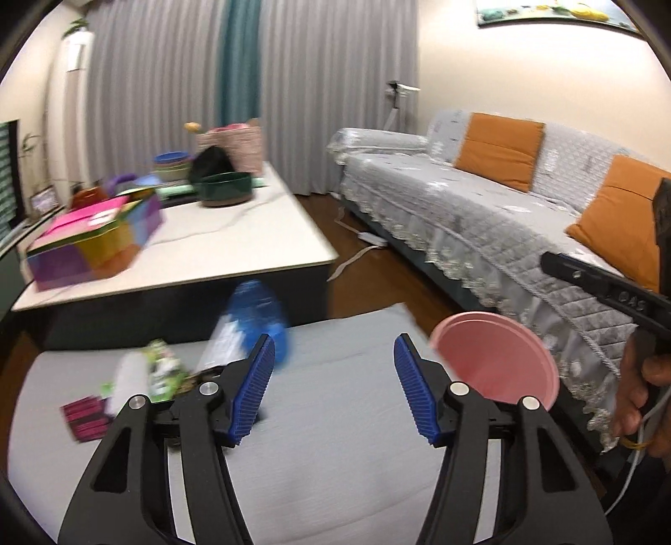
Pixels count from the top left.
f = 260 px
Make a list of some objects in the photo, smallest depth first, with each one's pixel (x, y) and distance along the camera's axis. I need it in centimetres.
green snack package: [167, 373]; 24.2 cm
blue plastic bottle: [256, 310]; 29.4 cm
pink plastic basin: [495, 354]; 44.4 cm
dark green bowl: [225, 189]; 50.7 cm
blue bowl: [170, 157]; 62.5 cm
gray sofa: [488, 237]; 63.9 cm
pink woven basket: [243, 146]; 69.6 cm
orange pillow: [504, 151]; 100.3 cm
white power strip: [371, 238]; 134.0 cm

